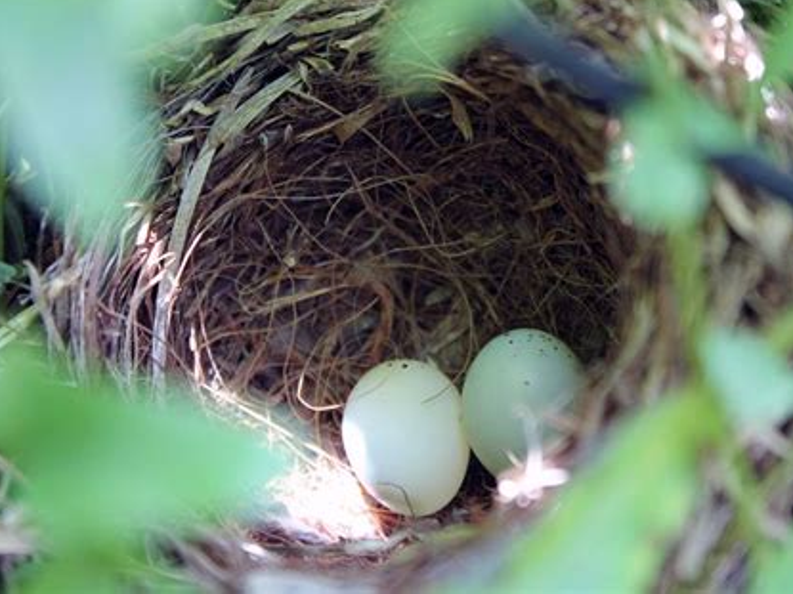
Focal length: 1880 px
How much is the width of the white egg seen at (406, 436)? Tell me briefly.
Answer: Roughly 1.5 cm.
what depth is the white egg seen at (406, 436) at
Answer in a sentence.
Answer: I'd estimate 24.6 cm.
wondering how long the speckled egg seen at (516, 394) is
Tell me briefly.
Answer: 1.9 cm end to end.
